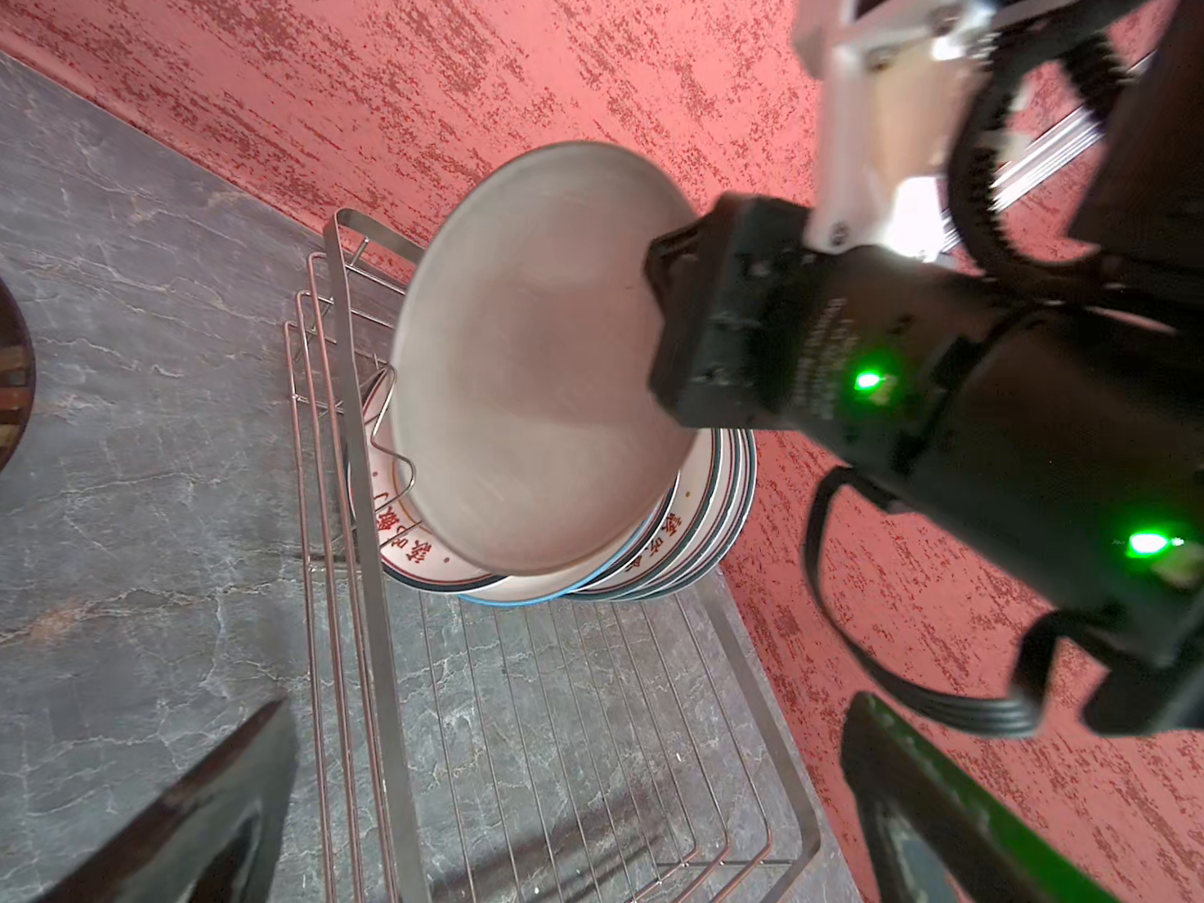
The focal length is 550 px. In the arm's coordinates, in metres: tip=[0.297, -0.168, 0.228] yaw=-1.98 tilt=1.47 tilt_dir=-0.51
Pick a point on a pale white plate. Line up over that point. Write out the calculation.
Pale white plate: at (540, 441)
Where the gripper would land: below the picture
Gap right in the picture ≈ 0.051 m
Gap up in the picture ≈ 0.182 m
Picture right, in the arm's axes = (cos(yaw), sin(yaw)) = (cos(-1.98), sin(-1.98)) = (-0.398, -0.917)
Picture up, in the arm's axes = (-sin(yaw), cos(yaw)) = (0.917, -0.398)
Move = gap right × picture right + gap up × picture up = 0.051 × (-0.398, -0.917) + 0.182 × (0.917, -0.398) = (0.147, -0.119) m
New position = tip + move = (0.297, -0.168) + (0.147, -0.119) = (0.444, -0.287) m
Distance to move = √(0.147² + (-0.119)²) = 0.189 m
Lined up to begin with (within 0.02 m)? 0.189 ≥ 0.02, so no
